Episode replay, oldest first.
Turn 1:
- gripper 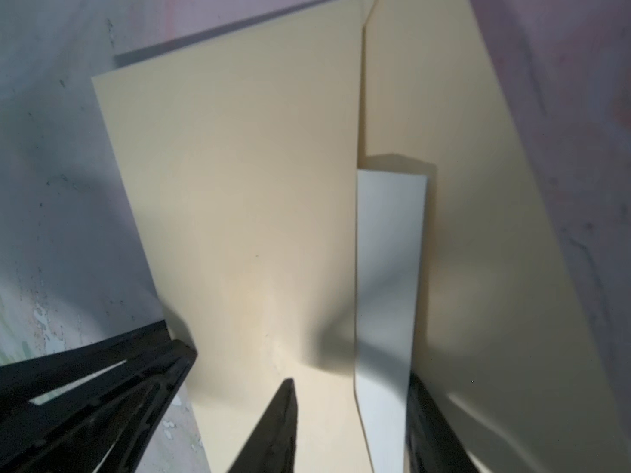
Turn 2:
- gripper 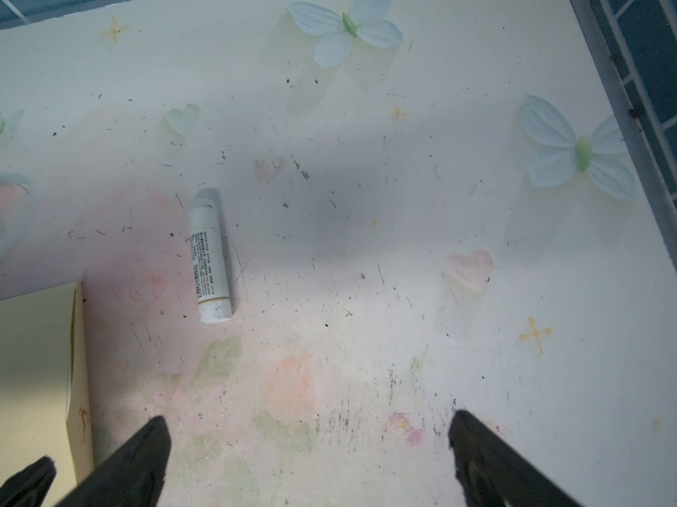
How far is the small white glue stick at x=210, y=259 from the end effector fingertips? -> Around 166 mm
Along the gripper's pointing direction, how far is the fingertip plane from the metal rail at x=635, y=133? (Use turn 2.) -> Around 210 mm
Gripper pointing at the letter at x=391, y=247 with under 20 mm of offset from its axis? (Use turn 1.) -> No
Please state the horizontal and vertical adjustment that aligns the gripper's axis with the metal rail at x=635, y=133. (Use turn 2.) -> Right by 293 mm, then up by 72 mm
